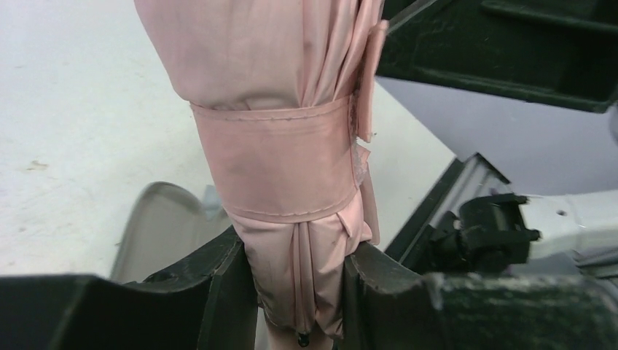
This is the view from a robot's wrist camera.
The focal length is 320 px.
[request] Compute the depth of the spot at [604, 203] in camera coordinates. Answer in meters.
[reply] 0.336
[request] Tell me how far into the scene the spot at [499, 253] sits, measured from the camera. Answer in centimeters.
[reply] 36.2
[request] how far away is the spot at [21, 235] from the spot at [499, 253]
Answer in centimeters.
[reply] 50.7
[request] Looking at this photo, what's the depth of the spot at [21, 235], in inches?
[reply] 12.0
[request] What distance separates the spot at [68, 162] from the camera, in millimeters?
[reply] 356
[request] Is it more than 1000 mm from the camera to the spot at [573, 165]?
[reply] no
